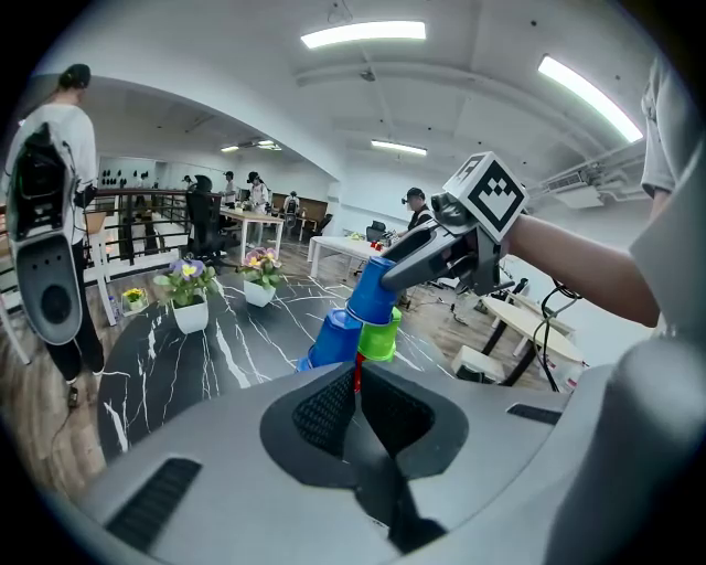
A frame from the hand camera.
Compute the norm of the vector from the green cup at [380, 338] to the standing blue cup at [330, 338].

~9 cm.

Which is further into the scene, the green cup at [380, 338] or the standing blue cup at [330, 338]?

The green cup.

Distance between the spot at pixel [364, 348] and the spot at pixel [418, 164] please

~504 cm.

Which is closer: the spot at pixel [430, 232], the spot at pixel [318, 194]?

The spot at pixel [430, 232].

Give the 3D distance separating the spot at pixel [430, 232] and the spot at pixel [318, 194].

~526 cm.

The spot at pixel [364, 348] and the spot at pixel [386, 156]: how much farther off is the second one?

~369 cm.

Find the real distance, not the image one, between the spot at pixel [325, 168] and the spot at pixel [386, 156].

~172 cm.

